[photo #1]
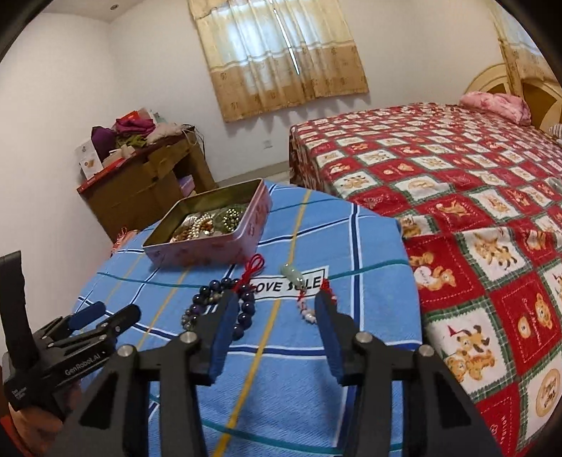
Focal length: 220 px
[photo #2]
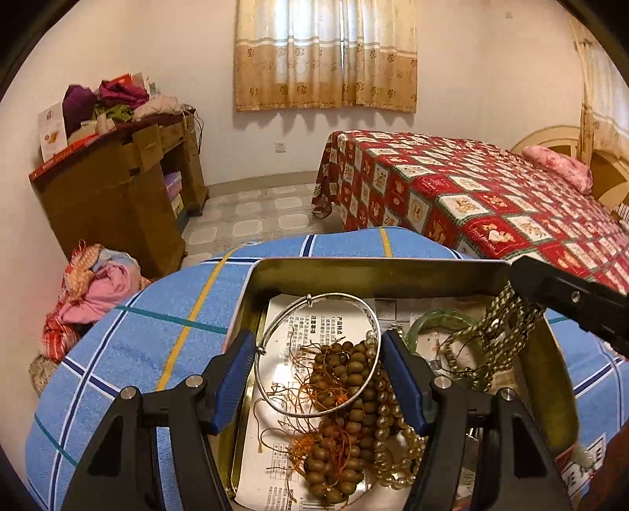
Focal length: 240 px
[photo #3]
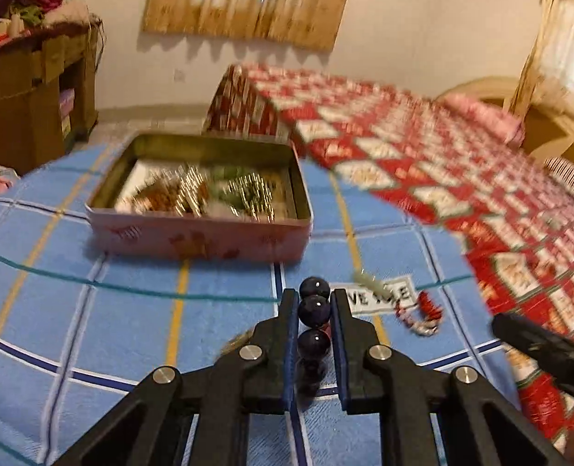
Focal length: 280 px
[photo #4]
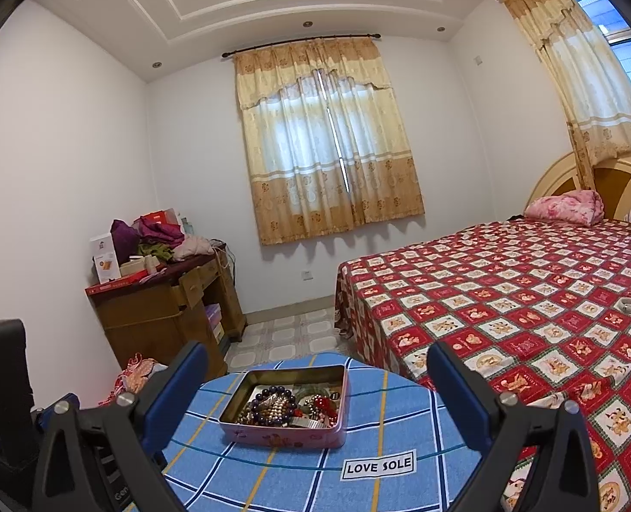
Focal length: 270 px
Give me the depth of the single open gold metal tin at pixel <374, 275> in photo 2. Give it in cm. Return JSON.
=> {"estimate_cm": 16.4}
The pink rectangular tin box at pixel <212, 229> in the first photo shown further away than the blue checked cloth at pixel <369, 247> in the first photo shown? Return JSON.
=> {"estimate": true}
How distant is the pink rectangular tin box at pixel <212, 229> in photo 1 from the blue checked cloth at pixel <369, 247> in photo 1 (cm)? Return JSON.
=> {"estimate_cm": 23.9}
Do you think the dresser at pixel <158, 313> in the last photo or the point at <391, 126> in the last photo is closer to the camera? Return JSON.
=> {"estimate": "dresser at pixel <158, 313> in the last photo"}
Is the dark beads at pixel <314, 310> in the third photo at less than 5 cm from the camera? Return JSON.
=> {"estimate": false}
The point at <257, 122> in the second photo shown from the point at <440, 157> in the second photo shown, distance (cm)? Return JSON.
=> {"estimate_cm": 149.0}
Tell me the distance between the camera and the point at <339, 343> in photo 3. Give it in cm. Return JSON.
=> {"estimate_cm": 8.4}
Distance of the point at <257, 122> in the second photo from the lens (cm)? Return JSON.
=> {"estimate_cm": 157.9}
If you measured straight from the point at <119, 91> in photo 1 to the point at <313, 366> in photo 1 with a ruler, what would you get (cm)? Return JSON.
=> {"estimate_cm": 254.9}
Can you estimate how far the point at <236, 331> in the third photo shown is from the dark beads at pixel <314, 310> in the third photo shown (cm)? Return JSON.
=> {"estimate_cm": 10.1}
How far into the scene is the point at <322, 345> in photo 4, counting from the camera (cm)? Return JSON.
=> {"estimate_cm": 177.5}
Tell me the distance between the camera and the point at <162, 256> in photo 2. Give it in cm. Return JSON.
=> {"estimate_cm": 94.3}
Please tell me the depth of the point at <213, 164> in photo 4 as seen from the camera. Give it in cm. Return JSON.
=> {"estimate_cm": 212.8}
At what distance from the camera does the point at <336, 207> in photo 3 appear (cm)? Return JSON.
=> {"estimate_cm": 32.2}
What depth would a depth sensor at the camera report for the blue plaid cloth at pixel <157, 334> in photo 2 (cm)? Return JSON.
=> {"estimate_cm": 15.6}
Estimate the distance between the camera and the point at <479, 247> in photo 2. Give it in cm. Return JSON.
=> {"estimate_cm": 31.2}
